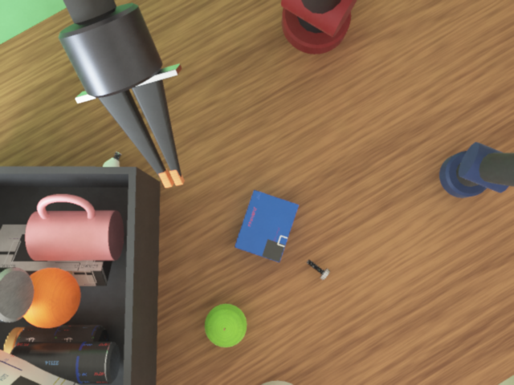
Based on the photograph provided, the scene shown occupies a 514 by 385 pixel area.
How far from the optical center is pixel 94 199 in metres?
0.82

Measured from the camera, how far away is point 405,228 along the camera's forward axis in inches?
32.49

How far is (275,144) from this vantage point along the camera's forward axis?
2.745 feet

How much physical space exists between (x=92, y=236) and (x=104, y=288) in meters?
0.15

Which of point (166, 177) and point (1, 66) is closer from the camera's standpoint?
point (166, 177)

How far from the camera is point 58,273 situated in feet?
2.28

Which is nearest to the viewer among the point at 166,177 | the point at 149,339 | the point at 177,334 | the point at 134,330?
the point at 166,177

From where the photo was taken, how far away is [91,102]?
0.84 m

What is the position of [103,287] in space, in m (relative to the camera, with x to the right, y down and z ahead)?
(-0.238, 0.148, 0.812)

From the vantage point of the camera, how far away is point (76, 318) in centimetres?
80.7

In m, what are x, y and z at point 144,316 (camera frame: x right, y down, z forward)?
(-0.153, 0.169, 0.712)

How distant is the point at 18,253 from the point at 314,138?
1.561 ft

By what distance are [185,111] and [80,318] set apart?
0.36 m

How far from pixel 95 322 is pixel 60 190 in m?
0.21

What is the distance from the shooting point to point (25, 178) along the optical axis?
71.2 cm

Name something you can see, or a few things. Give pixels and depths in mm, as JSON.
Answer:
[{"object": "box", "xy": [267, 225], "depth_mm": 796}]

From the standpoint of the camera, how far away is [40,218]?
0.71 meters

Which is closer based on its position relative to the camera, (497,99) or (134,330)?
(134,330)
